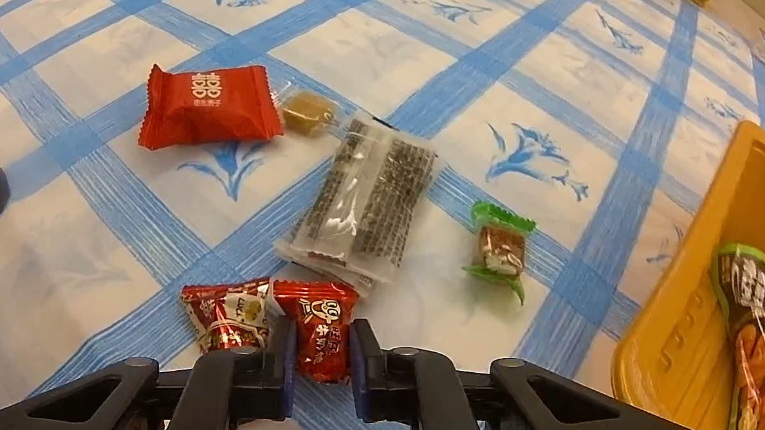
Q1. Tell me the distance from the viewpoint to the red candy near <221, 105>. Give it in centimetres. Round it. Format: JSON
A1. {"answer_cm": 22}

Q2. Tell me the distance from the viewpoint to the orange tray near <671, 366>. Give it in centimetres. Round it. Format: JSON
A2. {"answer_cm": 17}

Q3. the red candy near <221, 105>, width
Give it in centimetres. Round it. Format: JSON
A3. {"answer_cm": 3}

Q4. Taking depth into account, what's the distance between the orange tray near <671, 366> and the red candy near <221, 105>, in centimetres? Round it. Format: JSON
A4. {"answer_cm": 25}

